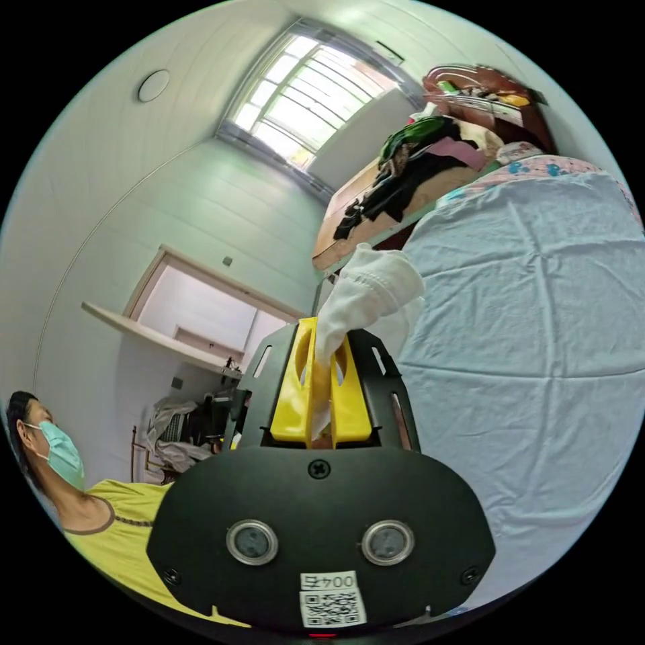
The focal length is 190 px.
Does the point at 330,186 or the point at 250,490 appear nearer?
the point at 250,490

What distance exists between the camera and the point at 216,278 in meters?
2.008

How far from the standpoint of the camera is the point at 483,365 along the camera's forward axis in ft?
0.998

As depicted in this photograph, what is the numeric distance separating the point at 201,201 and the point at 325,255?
77.18 inches

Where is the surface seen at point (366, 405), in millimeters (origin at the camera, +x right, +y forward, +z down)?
(17, 69, 30)

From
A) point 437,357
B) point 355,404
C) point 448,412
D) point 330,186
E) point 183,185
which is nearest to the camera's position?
point 355,404

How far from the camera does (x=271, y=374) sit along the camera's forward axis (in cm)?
8.0

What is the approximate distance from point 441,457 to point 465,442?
0.209ft

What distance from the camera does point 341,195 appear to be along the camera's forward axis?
2472 mm

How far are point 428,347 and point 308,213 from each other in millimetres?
3365

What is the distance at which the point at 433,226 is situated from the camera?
1.796ft

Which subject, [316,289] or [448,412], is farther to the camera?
[316,289]

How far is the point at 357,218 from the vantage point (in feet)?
5.339

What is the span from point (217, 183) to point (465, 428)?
3604mm

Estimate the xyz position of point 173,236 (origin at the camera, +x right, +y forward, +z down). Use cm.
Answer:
(-183.1, 168.6, -111.9)

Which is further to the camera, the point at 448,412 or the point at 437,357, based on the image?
the point at 437,357

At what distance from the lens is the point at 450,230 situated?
0.484 m

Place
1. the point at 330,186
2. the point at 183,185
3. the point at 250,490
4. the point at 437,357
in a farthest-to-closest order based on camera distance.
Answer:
1. the point at 330,186
2. the point at 183,185
3. the point at 437,357
4. the point at 250,490

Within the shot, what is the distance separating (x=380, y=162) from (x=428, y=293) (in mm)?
1634

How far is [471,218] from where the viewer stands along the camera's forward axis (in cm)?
42.4

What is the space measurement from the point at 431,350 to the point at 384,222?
57.28 inches

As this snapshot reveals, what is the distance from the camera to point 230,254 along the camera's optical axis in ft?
6.944

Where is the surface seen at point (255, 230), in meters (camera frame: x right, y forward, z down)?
(-0.974, 2.373, -1.398)
